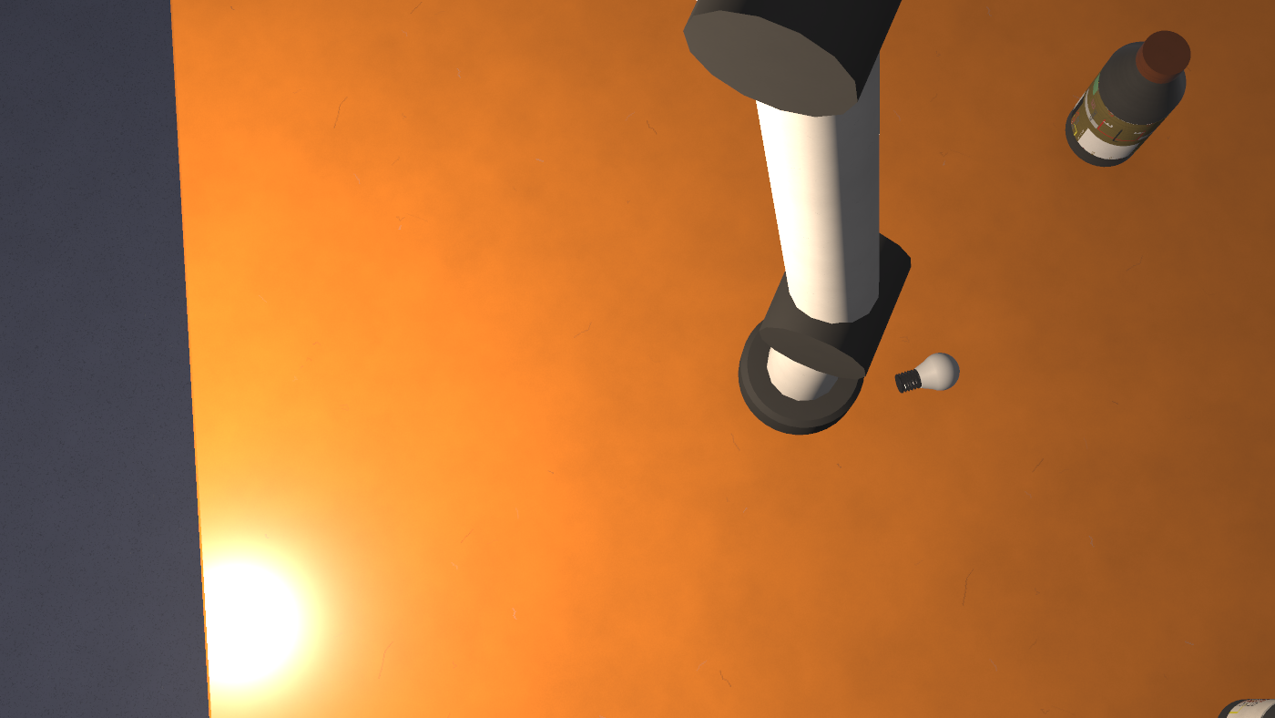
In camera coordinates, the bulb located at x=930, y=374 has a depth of 38.2 inches.
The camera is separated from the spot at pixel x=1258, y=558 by 37.9 inches.
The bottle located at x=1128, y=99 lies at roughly 36.7 inches from the camera.
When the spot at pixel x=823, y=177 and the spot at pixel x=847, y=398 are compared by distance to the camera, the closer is the spot at pixel x=823, y=177.
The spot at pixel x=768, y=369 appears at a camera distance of 37.6 inches.
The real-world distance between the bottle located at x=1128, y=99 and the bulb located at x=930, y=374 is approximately 8.6 inches.
